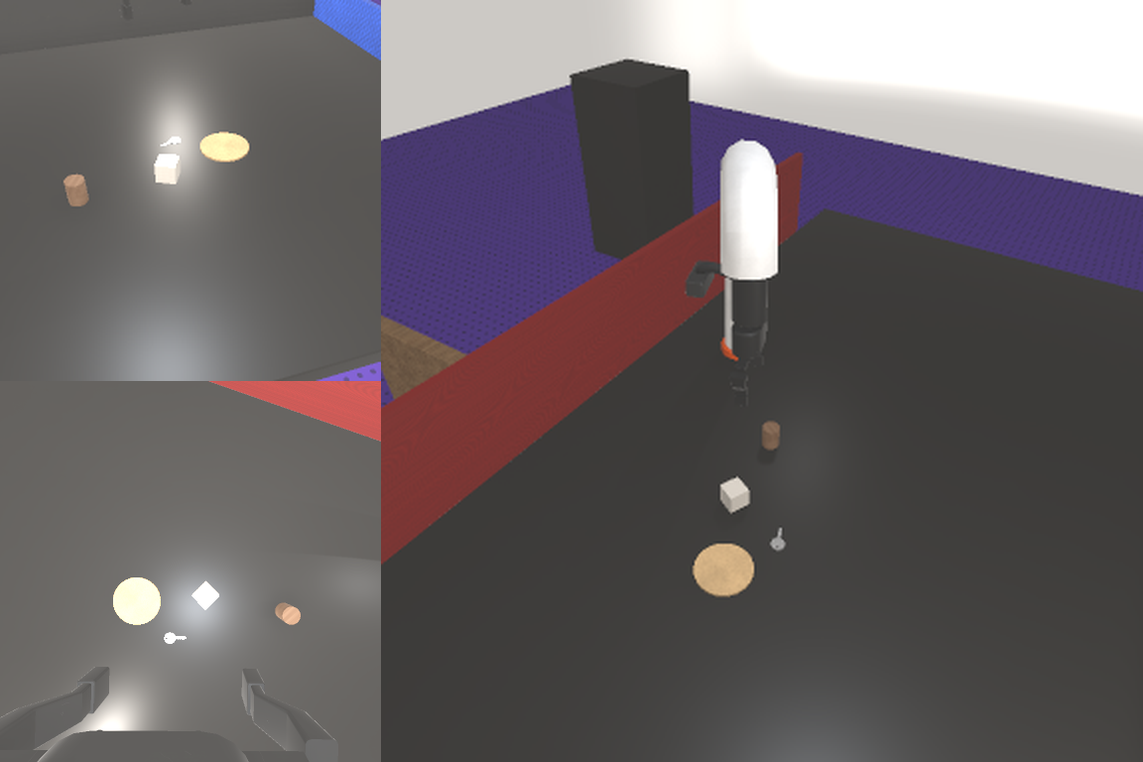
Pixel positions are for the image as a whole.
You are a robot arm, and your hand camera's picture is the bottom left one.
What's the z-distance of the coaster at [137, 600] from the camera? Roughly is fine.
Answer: The range from the camera to the coaster at [137, 600] is 0.43 meters.
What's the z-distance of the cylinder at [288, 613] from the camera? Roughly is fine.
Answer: The range from the camera to the cylinder at [288, 613] is 0.36 meters.
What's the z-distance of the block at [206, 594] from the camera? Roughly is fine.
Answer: The range from the camera to the block at [206, 594] is 0.39 meters.
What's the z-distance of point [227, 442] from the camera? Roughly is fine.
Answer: The range from the camera to point [227, 442] is 0.41 meters.
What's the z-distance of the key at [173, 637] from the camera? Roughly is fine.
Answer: The range from the camera to the key at [173, 637] is 0.43 meters.
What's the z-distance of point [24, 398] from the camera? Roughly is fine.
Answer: The range from the camera to point [24, 398] is 0.45 meters.
